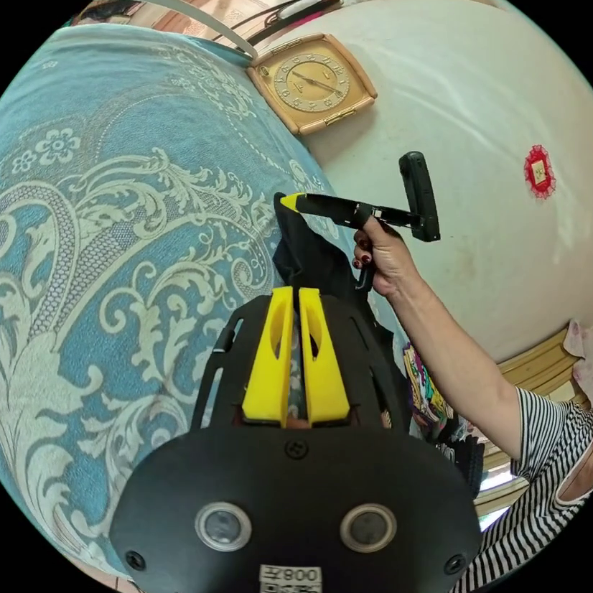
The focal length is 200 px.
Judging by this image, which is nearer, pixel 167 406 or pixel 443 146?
pixel 167 406

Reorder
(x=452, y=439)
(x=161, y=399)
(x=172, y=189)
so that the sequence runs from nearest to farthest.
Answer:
1. (x=161, y=399)
2. (x=172, y=189)
3. (x=452, y=439)

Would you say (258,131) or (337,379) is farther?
(258,131)

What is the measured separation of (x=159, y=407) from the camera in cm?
9.7

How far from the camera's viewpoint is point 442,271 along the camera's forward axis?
0.988m

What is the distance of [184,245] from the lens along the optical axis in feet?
0.512

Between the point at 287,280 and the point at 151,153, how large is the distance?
229 mm

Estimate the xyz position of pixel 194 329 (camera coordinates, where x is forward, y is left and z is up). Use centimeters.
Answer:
(14.2, 7.8, -2.6)

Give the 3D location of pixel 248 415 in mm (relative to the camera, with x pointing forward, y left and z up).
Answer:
(61, 16, -41)

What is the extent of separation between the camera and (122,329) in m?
0.095

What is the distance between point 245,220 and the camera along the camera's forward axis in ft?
0.800

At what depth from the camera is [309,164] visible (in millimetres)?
665

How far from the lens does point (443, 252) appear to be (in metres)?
0.921

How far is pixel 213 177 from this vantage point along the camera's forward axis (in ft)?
0.708

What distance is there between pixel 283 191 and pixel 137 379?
0.405 m

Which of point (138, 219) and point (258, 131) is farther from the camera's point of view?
point (258, 131)

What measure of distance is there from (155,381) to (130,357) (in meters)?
0.022

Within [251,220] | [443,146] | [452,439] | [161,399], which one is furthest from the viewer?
[452,439]

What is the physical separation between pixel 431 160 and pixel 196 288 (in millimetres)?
1074

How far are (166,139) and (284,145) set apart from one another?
47.5cm

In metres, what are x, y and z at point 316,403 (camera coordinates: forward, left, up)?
(0.064, -0.007, -0.037)

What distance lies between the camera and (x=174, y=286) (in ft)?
0.450

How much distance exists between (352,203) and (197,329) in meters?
0.222
